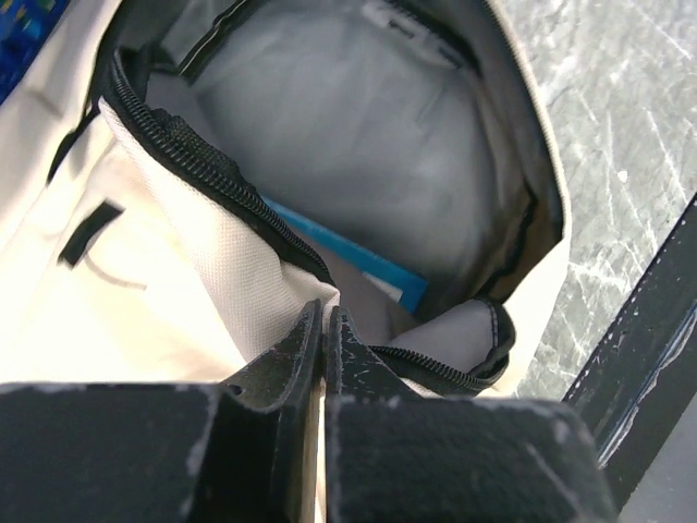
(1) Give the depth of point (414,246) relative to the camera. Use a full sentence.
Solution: From the viewpoint of this photo, point (414,246) is 30.5 cm away.
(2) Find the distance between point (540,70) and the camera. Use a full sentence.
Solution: Point (540,70) lies at roughly 33.2 cm from the camera.
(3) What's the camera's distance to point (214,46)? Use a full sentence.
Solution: Looking through the camera, point (214,46) is about 27.2 cm away.
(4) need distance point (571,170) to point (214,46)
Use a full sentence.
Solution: The straight-line distance between point (571,170) and point (214,46) is 28.7 cm.
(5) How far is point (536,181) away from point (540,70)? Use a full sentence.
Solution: In the real scene, point (536,181) and point (540,70) are separated by 11.0 cm, point to point.
